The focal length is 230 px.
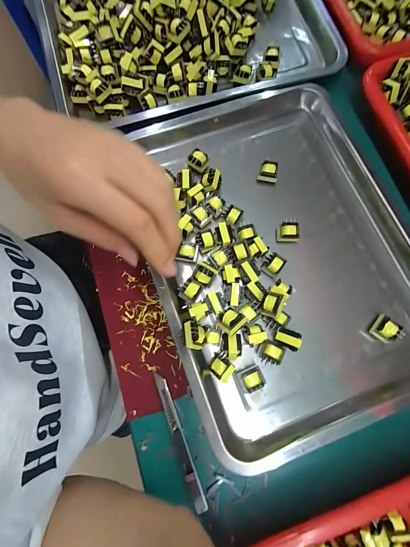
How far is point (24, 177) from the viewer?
0.493 feet

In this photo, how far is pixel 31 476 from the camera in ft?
0.69

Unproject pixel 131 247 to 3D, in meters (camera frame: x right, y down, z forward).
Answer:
(-0.053, -0.018, 0.163)

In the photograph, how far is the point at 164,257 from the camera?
0.16 metres

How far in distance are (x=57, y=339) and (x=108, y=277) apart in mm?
94

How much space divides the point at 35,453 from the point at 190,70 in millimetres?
458

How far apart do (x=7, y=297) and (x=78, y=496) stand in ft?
0.74

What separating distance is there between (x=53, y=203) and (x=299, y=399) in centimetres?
28.1

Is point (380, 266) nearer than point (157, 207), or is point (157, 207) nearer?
point (157, 207)

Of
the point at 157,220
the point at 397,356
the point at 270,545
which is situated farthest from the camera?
the point at 397,356

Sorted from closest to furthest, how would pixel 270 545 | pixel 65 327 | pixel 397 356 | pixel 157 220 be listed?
pixel 157 220
pixel 270 545
pixel 397 356
pixel 65 327

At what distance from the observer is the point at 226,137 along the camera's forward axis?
302 millimetres

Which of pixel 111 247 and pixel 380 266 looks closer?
pixel 111 247

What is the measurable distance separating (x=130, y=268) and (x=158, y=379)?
0.13m

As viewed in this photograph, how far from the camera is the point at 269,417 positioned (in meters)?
0.23

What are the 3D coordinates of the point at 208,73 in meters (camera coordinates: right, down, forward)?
(0.005, -0.261, 0.295)

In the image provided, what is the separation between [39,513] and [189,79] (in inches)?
19.87

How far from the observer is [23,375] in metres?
0.21

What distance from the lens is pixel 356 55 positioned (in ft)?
1.01

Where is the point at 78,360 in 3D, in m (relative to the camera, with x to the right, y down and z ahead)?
(-0.158, 0.109, 0.282)

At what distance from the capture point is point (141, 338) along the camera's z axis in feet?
0.81

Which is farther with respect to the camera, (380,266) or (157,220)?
(380,266)

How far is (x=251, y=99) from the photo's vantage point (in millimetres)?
295
